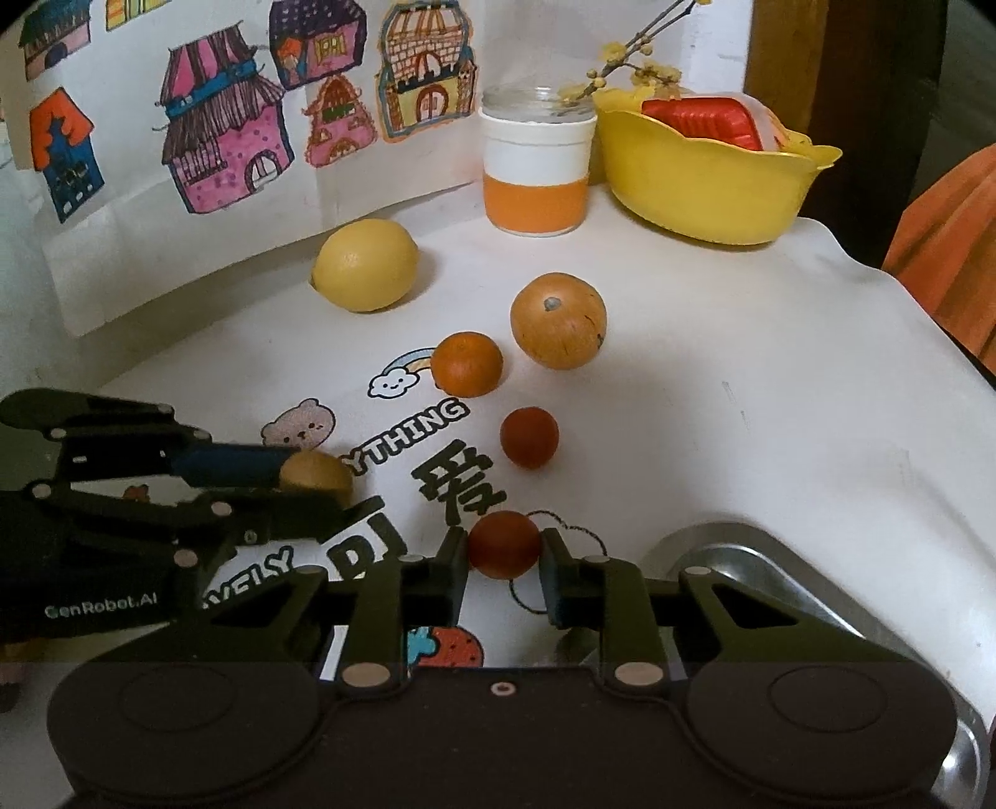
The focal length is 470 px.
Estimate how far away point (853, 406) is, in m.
0.22
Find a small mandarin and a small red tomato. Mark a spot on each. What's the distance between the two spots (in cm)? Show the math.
Small mandarin: pixel (467, 364), depth ≈ 20.8 cm
Small red tomato: pixel (503, 545), depth ≈ 13.6 cm
Difference in the image plane ≈ 6.5 cm
Depth difference = 20.8 - 13.6 = 7.2 cm
Distance = √(difference in the image plane² + depth difference²) = √(6.5² + 7.2²) = 9.7 cm
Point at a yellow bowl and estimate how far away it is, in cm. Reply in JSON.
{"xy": [703, 186], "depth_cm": 26.4}
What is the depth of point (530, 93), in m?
0.27
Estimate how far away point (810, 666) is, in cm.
5.0
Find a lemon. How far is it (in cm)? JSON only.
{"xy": [365, 266], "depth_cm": 23.5}
